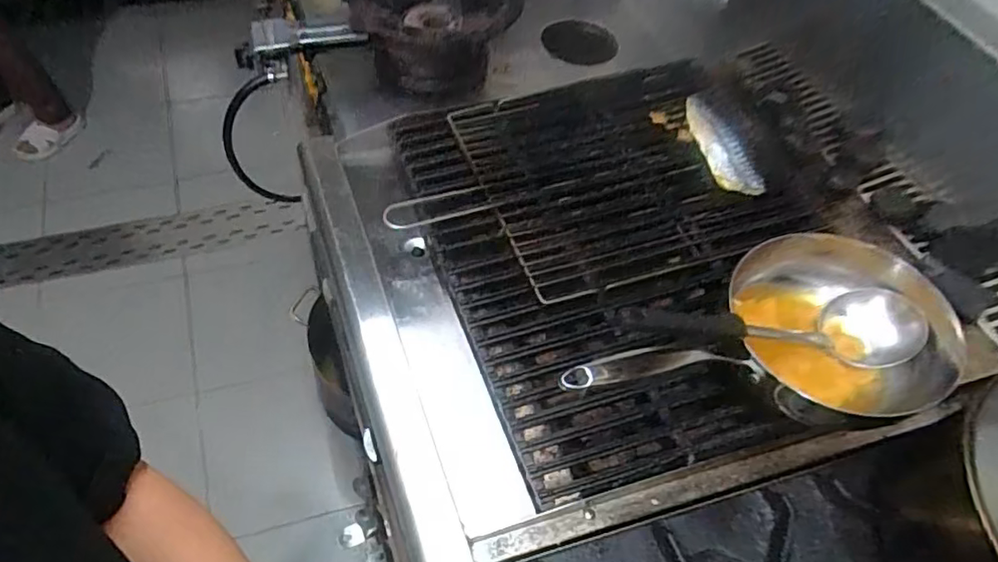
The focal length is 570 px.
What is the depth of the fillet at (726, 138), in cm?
73.7
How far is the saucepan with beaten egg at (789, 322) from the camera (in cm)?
56.3
